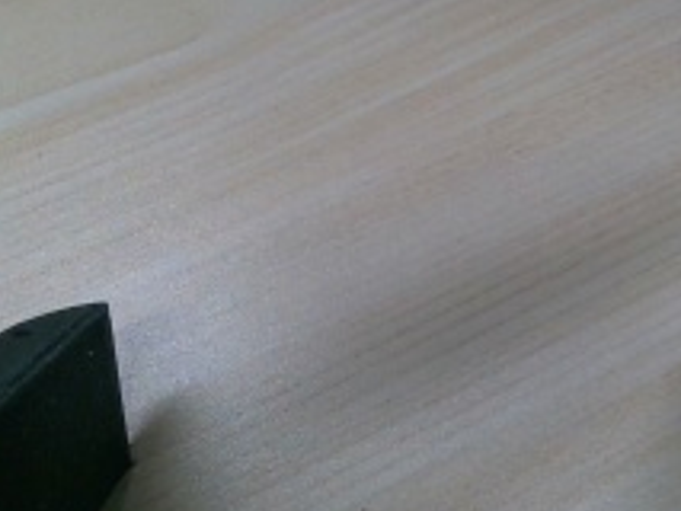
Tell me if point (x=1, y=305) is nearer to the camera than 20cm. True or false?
true

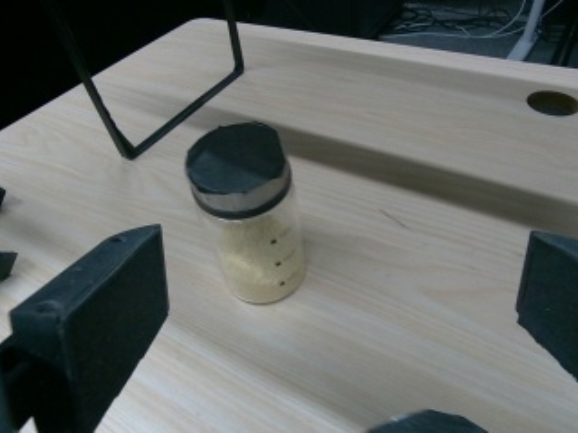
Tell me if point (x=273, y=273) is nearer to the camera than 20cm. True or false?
false

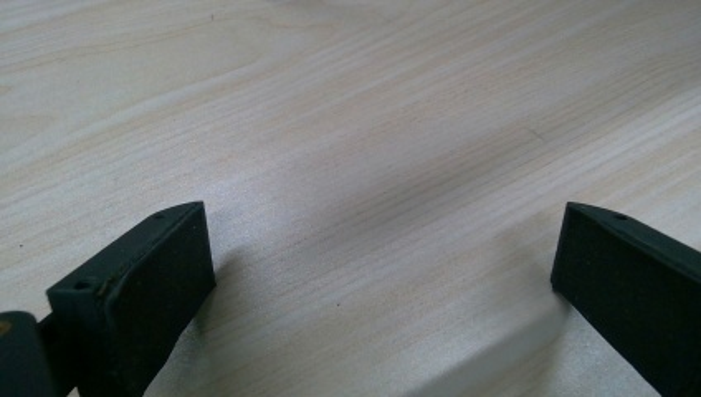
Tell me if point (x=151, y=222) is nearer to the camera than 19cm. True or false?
true

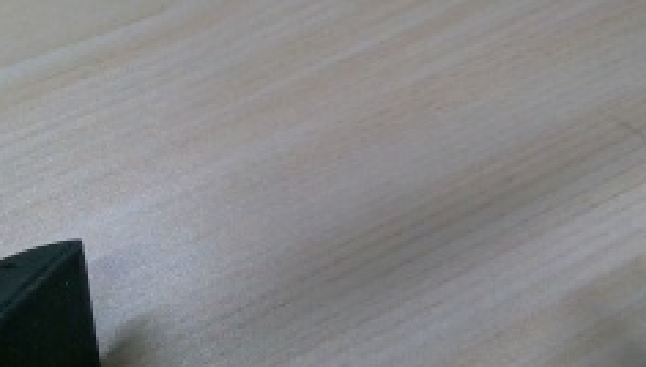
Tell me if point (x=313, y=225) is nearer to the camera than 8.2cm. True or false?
false

